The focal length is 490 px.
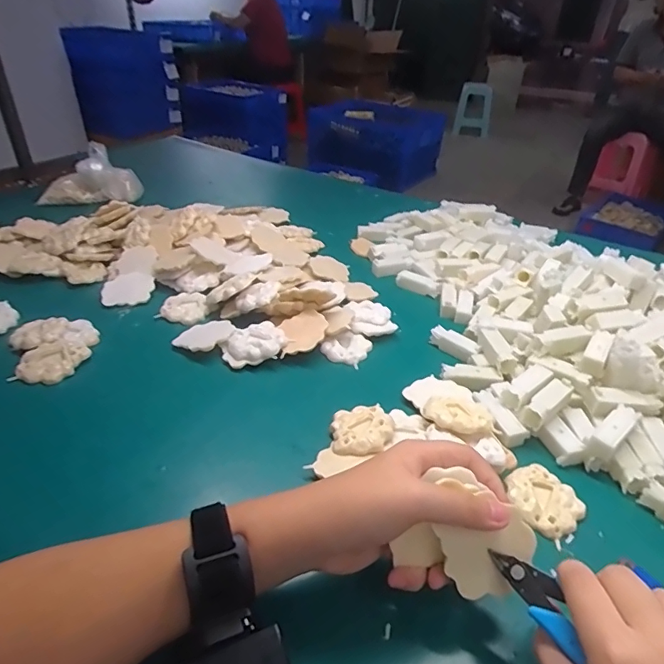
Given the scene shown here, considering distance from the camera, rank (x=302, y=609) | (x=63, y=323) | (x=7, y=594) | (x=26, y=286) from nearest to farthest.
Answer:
(x=7, y=594), (x=302, y=609), (x=63, y=323), (x=26, y=286)

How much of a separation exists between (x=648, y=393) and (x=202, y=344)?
0.45 meters

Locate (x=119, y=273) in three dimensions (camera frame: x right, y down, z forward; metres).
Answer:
(-0.293, -0.081, 0.678)

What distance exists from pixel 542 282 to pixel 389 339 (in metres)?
0.21

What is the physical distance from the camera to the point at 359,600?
32.4 cm

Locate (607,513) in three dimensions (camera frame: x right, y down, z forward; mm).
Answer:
(220, 145, 391)

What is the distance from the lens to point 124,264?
2.266ft

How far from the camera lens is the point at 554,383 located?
1.531 ft

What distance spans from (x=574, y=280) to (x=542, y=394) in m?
0.23

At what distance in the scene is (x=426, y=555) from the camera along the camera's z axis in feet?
1.02

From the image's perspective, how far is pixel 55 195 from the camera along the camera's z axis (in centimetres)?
89.5

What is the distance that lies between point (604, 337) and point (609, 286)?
14.4cm

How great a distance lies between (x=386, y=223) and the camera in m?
0.85

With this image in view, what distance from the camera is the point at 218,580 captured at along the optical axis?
0.880 ft

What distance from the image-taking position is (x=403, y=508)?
0.28 metres

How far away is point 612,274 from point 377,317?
0.29 meters

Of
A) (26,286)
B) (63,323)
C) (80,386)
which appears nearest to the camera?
(80,386)

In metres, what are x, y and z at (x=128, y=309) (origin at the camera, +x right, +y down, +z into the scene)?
(-0.258, -0.028, 0.622)

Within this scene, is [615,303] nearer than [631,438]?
No

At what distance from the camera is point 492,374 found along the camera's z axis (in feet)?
1.67

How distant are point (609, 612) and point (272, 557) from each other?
17.7cm

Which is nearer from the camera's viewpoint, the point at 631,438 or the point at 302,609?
the point at 302,609
